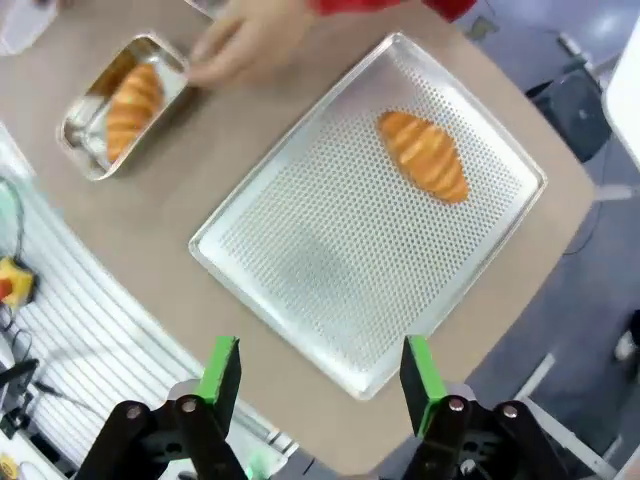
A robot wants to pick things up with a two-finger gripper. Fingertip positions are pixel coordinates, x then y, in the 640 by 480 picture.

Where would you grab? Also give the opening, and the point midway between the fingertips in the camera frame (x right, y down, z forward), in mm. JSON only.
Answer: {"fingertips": [[388, 164], [433, 119]], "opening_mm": 90, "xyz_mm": [114, -133, 435]}

